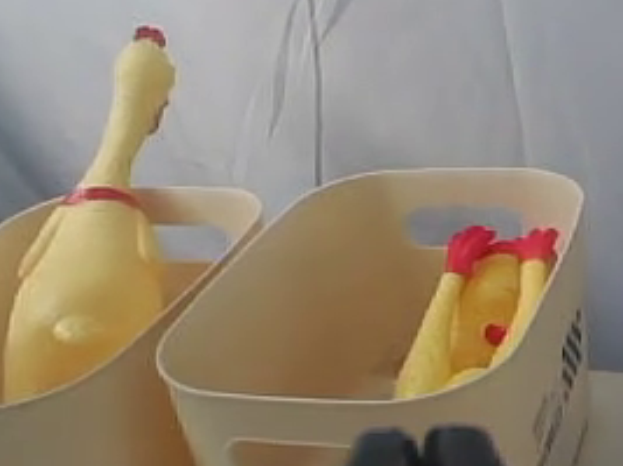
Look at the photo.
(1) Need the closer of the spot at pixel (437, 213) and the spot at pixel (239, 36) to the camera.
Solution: I'd say the spot at pixel (437, 213).
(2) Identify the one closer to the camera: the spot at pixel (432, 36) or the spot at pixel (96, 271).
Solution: That would be the spot at pixel (96, 271).
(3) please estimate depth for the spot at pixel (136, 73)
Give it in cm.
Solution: Looks like 74.1 centimeters.
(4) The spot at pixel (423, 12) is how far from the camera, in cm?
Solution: Around 77.1 centimeters.
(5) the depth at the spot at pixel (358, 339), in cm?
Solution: Depth: 71.5 centimeters.
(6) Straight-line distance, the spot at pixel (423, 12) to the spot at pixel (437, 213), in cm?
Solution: Around 15.8 centimeters.
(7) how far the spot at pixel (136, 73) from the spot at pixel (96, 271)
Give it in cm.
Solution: Looks like 15.2 centimeters.
